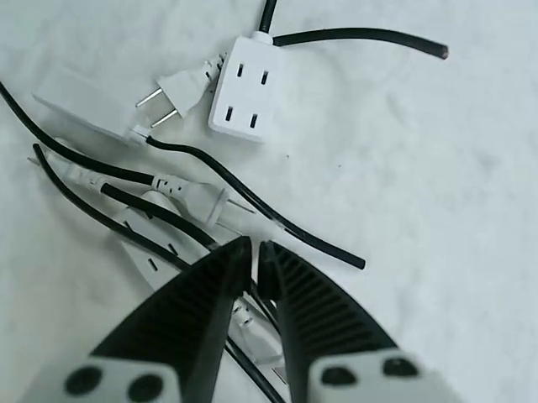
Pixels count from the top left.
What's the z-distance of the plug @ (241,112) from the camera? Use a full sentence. Seen from the camera, the plug @ (241,112) lies at a depth of 177 millimeters.
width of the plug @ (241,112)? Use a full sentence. A gripper closing on the plug @ (241,112) needs an opening of about 26 millimeters.
